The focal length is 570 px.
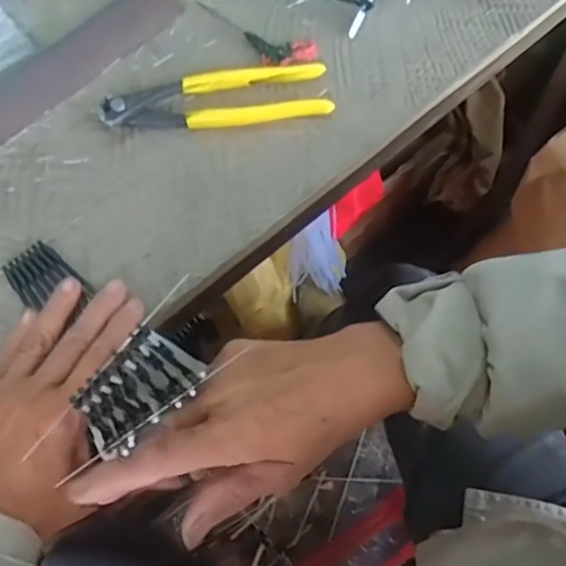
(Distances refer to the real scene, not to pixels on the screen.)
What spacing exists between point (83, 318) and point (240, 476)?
134mm

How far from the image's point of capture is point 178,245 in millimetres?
368

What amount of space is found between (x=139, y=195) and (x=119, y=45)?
14.9cm

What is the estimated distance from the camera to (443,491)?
51.4cm

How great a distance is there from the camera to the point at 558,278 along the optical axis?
28.3 cm

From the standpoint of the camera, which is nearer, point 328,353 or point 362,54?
point 328,353

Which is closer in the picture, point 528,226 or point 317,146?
point 317,146

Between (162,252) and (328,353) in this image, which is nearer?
(328,353)

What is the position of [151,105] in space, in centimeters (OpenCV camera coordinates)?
(-9.7, -13.1, 41.8)

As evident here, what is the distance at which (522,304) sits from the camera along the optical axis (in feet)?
0.924

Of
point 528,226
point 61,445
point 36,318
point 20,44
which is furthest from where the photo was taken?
point 528,226

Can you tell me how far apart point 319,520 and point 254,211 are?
0.809m

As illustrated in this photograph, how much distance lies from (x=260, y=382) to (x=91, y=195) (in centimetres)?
19.7

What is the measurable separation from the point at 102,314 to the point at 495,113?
1045 mm

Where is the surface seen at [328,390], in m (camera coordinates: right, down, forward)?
(0.023, 0.053, 0.279)

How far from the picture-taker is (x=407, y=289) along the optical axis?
0.321m

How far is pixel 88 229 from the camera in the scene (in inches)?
14.71

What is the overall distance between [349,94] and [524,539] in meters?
0.338

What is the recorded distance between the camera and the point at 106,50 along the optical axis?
44.8cm

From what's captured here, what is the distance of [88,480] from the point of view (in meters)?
0.247

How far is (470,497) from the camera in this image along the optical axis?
48.5 cm

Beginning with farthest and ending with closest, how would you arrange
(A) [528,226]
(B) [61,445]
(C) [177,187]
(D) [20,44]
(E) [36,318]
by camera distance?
(A) [528,226] > (D) [20,44] > (C) [177,187] > (E) [36,318] > (B) [61,445]

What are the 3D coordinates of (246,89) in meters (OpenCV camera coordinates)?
(-0.027, -0.146, 0.428)
